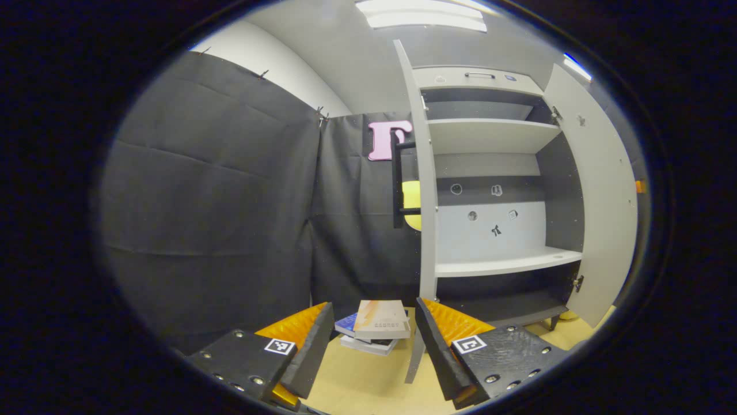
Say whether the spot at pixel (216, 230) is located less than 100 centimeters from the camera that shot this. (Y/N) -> Y
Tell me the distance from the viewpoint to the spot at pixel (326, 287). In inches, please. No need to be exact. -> 42 inches
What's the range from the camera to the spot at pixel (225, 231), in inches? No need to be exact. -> 25 inches
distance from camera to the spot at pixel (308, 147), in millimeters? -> 1160 millimeters
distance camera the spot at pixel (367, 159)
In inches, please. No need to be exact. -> 44 inches
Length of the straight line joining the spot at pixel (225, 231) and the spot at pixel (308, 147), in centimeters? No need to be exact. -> 83 centimeters
